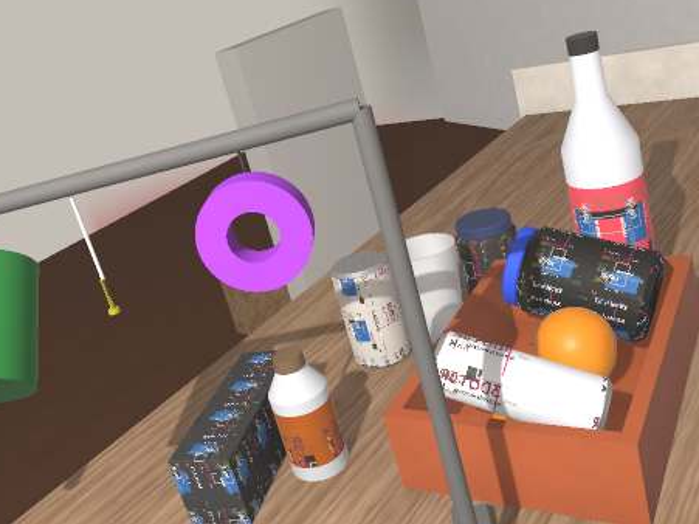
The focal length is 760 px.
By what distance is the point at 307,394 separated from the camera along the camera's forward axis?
69.6 cm

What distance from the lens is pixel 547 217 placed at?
1.161 metres

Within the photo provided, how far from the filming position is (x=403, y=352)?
88.2cm

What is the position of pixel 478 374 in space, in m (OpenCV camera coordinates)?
(0.100, 0.088, 0.619)

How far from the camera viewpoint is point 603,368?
0.699 m

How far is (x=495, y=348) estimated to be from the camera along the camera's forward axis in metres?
0.632

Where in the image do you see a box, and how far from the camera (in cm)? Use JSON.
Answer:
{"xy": [231, 448], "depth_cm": 67.7}

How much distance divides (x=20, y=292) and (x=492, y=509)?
0.406 meters

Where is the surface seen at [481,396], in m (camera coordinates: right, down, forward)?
(0.103, 0.105, 0.621)

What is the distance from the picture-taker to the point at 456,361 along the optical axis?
2.047ft

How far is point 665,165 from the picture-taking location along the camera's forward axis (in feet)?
4.054

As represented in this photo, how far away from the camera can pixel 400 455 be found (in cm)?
67.3

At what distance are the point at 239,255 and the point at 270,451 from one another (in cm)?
34.4

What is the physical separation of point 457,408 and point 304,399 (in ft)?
0.530

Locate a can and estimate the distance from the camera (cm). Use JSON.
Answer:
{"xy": [521, 383], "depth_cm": 61.0}

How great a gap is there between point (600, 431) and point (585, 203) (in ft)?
1.022
